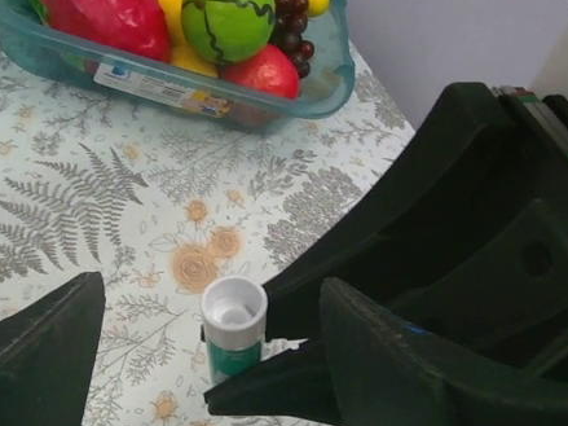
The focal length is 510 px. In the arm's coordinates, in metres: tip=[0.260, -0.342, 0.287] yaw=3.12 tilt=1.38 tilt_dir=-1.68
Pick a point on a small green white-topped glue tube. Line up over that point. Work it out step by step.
Small green white-topped glue tube: pixel (234, 302)
Going straight down, the gripper lands at: (204, 291)
Offset right in the picture ≈ 0.011 m
Offset up in the picture ≈ -0.002 m
Picture right, in the arm's axes = (cos(yaw), sin(yaw)) = (cos(3.12), sin(3.12)) = (-1.000, 0.022)
Picture up, in the arm's axes = (-sin(yaw), cos(yaw)) = (-0.022, -1.000)
Move = offset right * picture right + offset up * picture up = 0.011 * (-1.000, 0.022) + (-0.002) * (-0.022, -1.000) = (-0.011, 0.002) m
New position = tip + move = (0.260, -0.342) + (-0.011, 0.002) = (0.249, -0.340) m
Distance to move = sqrt((-0.011)^2 + 0.002^2) = 0.011 m
Lined up before the move (within 0.02 m)? 0.011 < 0.02, so yes
